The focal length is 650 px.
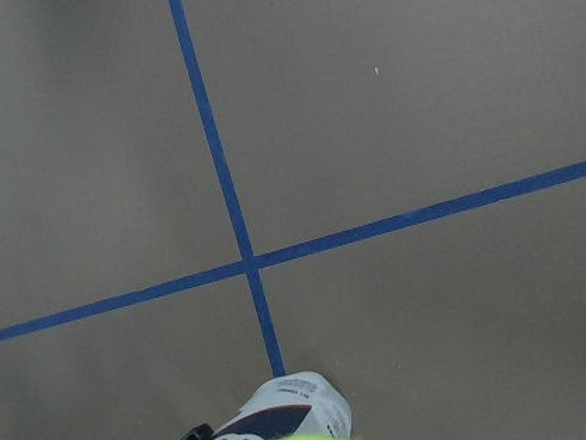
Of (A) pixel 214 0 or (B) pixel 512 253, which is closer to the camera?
(B) pixel 512 253

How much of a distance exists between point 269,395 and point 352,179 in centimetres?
16.6

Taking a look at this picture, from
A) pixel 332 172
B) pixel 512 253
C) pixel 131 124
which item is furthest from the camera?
pixel 131 124

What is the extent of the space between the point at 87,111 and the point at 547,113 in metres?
0.351

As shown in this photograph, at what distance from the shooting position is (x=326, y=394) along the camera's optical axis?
1.478ft

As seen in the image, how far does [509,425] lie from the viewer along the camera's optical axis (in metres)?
0.447

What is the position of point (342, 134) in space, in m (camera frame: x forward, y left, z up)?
(0.478, -0.035, 0.062)

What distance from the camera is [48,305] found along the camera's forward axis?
0.542 meters

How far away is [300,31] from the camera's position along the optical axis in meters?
0.487

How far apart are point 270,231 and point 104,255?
0.145 m

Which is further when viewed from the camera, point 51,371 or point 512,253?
point 51,371

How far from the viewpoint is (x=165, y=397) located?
20.19 inches

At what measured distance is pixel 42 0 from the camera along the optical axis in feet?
1.789

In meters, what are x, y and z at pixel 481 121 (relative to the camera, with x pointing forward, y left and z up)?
(0.454, -0.128, 0.067)

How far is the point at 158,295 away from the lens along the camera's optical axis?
20.27 inches

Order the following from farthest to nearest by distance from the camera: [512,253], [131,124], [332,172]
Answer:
[131,124]
[332,172]
[512,253]

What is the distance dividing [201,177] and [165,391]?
174 mm

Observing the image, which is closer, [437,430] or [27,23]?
[437,430]

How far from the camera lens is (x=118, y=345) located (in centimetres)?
52.4

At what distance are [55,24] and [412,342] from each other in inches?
15.27

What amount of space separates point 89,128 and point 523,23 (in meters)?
0.338

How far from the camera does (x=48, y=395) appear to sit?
0.542 m

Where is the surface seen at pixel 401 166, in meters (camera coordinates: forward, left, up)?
(0.467, -0.076, 0.038)
